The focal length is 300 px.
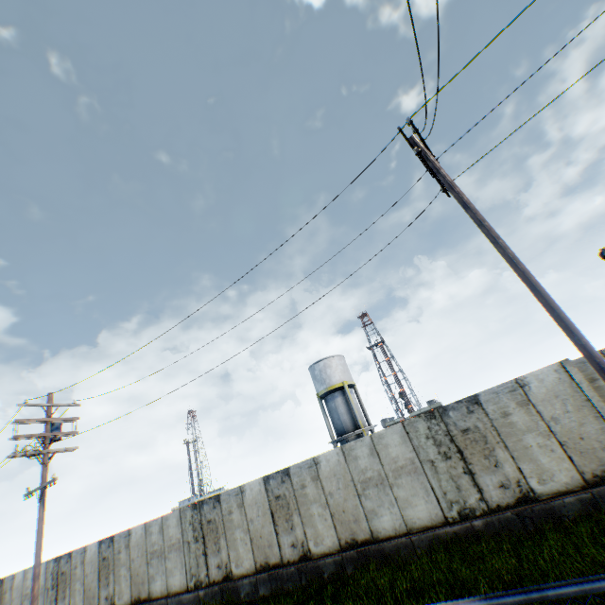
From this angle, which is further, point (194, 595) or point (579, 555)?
point (194, 595)

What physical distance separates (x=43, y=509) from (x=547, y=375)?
18.2 m

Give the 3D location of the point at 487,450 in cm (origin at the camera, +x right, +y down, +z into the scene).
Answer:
(545, 436, 891)

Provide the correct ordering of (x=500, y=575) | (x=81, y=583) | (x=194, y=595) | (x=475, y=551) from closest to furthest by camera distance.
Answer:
(x=500, y=575)
(x=475, y=551)
(x=194, y=595)
(x=81, y=583)

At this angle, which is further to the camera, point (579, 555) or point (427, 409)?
point (427, 409)

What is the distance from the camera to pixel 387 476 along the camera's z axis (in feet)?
32.8

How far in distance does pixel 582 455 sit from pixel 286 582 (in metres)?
10.1

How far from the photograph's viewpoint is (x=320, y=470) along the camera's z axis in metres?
11.1

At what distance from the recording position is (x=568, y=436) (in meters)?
8.15

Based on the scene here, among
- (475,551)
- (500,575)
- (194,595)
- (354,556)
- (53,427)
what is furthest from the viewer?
(53,427)

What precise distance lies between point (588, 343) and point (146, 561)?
732 inches

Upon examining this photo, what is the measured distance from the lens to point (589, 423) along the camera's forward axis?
26.3 ft

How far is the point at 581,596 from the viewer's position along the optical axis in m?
4.93

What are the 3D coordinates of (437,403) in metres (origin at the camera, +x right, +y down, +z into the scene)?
(29.39, 21.97, 66.00)

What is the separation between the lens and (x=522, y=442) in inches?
338

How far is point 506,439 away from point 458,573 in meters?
3.67

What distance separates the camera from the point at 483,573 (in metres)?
6.25

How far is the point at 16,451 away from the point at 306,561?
11743mm

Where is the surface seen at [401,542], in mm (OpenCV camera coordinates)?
(3031, 7352, 9281)

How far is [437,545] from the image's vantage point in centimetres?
835

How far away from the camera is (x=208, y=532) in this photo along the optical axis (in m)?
12.7

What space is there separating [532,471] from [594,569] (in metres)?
3.00

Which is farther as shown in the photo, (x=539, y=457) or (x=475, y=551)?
(x=539, y=457)
